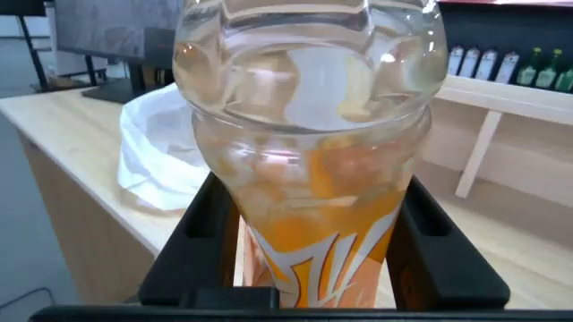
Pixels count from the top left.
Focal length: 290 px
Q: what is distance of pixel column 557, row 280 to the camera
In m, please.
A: The camera is 0.362 m from pixel column 557, row 280.
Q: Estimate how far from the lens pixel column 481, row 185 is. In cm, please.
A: Close to 53.6 cm.
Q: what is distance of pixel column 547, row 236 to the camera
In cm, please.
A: Estimated at 42.8 cm.
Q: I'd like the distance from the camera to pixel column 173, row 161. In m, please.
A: Approximately 0.495 m.
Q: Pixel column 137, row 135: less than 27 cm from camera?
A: no
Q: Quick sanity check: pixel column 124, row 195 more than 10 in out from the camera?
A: yes
